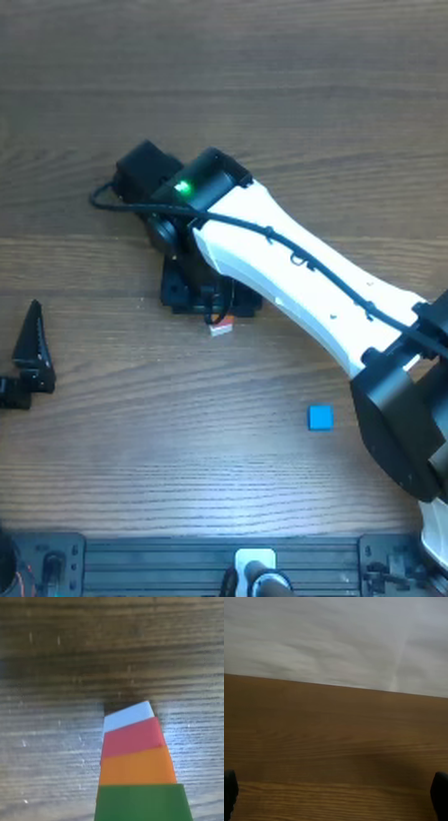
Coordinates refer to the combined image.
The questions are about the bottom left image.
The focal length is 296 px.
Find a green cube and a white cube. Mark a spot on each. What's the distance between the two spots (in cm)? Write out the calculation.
Green cube: at (144, 820), depth ~ 7.8 cm
White cube: at (128, 715), depth ~ 14.8 cm
Offset in the image plane ~ 3.8 cm
Depth offset = 14.8 - 7.8 = 7.0 cm
Total distance = sqrt(offset in the image plane**2 + depth offset**2) = sqrt(3.8**2 + 7.0**2) = 8.0 cm
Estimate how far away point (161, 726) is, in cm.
16.5
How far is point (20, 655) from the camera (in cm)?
14.3
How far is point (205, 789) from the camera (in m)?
0.188
